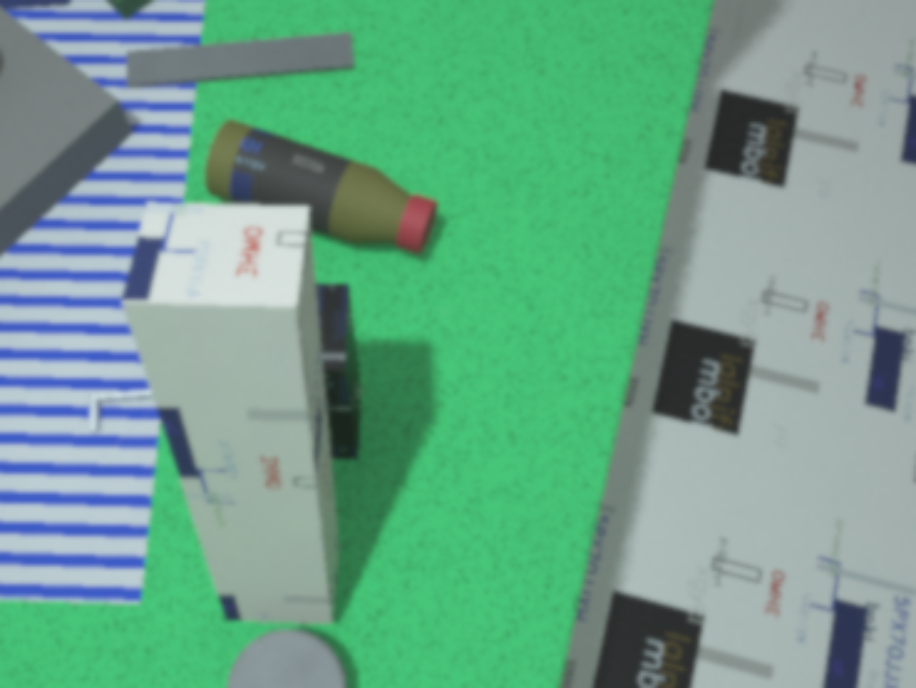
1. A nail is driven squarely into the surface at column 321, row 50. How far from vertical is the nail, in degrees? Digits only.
0
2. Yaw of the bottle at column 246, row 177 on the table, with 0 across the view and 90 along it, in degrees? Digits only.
20
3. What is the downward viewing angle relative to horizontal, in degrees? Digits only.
68
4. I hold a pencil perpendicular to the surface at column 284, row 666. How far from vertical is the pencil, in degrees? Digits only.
0
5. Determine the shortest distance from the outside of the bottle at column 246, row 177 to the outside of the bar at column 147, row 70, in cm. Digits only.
4.9
